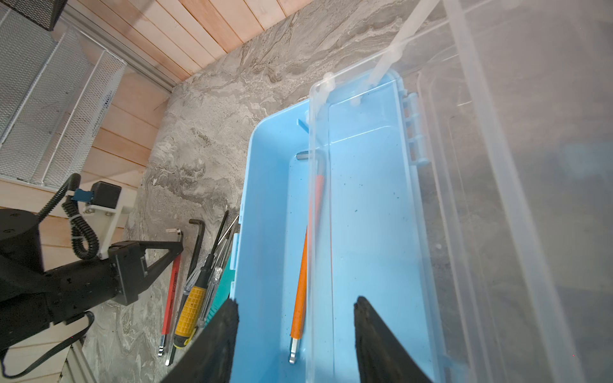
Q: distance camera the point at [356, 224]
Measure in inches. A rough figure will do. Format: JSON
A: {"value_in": 8}
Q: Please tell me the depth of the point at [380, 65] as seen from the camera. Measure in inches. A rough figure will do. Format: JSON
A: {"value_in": 6}
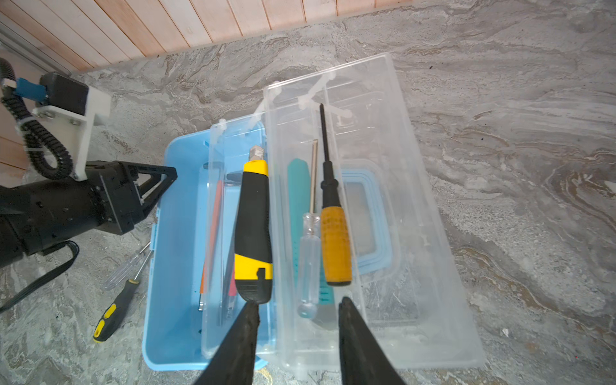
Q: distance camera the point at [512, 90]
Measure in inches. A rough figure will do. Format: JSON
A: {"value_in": 11}
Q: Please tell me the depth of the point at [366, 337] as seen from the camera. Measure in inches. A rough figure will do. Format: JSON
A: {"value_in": 3}
